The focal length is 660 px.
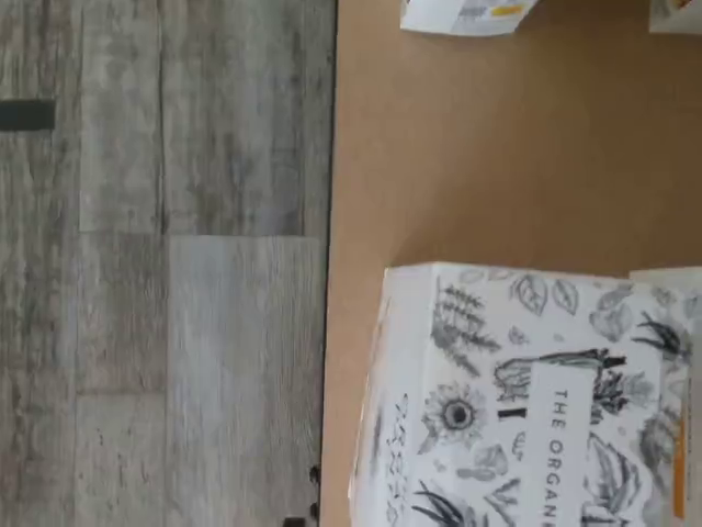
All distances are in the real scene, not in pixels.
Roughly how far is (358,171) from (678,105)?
169 mm

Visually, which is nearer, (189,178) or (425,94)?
(425,94)

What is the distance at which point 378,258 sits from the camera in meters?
0.34

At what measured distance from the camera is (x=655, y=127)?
34.2 cm

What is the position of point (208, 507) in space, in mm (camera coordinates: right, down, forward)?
(-92, 141, 406)

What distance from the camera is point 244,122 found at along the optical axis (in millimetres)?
408

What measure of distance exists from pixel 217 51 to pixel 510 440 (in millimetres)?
333

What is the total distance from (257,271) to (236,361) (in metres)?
0.06

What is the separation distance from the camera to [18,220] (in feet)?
1.32

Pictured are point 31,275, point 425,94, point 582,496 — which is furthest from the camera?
point 31,275

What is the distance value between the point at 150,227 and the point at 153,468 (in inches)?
5.75

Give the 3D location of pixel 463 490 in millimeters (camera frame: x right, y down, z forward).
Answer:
(24, 49, 152)

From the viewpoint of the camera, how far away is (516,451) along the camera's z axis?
0.15m

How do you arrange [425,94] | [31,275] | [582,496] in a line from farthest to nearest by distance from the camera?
[31,275], [425,94], [582,496]

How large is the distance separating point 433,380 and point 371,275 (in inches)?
7.23

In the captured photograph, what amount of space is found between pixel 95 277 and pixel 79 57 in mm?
133

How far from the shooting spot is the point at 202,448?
0.41 meters

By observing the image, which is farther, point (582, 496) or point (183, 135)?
point (183, 135)

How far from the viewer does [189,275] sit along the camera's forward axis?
1.332 ft

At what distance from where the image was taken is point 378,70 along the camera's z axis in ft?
1.10

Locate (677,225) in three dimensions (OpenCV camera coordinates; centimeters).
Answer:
(16.3, -2.6, 34.3)

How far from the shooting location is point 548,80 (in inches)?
13.37
